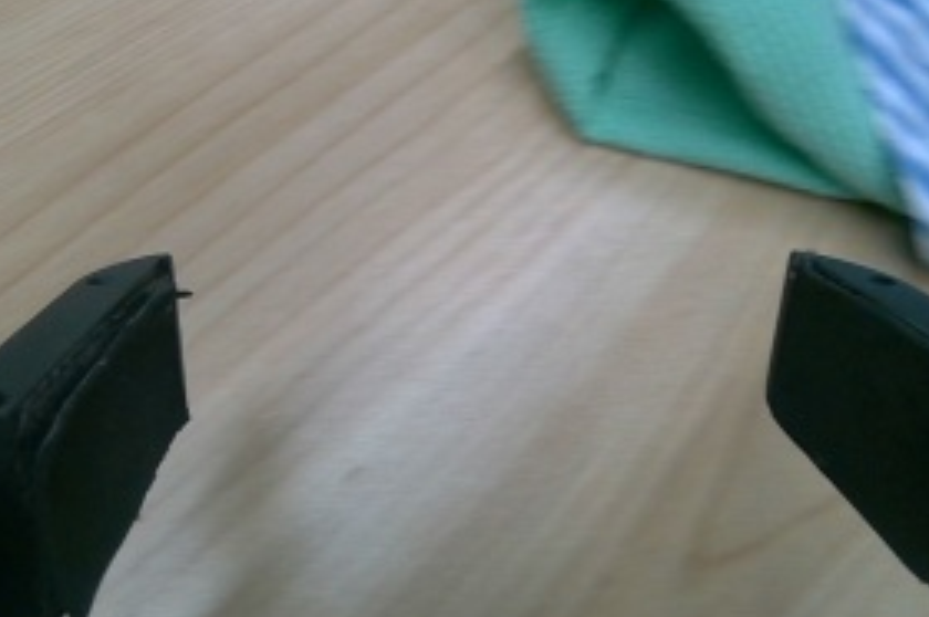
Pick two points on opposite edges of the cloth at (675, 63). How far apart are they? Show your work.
Actual size: about 5.8 cm
Endpoints: (557, 99), (833, 17)
Size in pixels = sqrt((833 - 557)^2 + (99 - 17)^2) = 288 px
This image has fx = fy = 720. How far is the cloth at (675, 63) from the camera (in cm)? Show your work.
Distance = focal length * actual size / size in pixels = 720 * 5.8 / 288 = 14.5 cm
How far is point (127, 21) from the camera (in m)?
0.170
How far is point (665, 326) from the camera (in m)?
0.137
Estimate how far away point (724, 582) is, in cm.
11.7
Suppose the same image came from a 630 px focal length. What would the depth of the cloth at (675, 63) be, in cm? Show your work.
Distance = focal length * actual size / size in pixels = 630 * 5.8 / 288 = 12.7 cm
